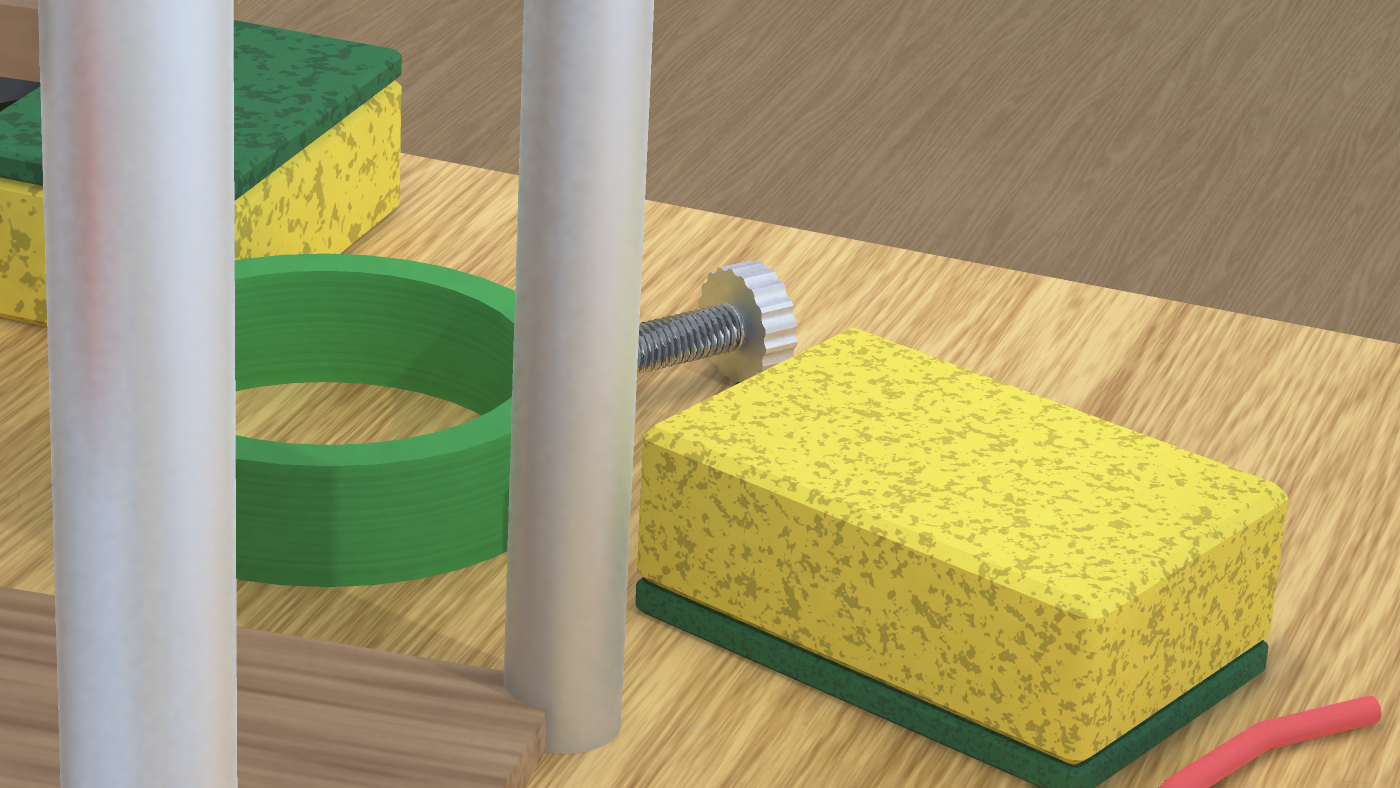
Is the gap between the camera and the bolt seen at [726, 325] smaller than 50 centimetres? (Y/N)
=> N
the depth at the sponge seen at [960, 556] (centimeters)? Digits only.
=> 61.3
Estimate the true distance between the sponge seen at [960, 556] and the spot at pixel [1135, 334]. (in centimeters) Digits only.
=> 18.0
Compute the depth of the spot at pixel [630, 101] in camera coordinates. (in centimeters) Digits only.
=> 57.3
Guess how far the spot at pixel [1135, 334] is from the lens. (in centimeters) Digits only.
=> 78.2
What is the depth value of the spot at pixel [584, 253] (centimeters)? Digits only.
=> 58.0
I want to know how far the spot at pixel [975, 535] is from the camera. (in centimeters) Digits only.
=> 61.8
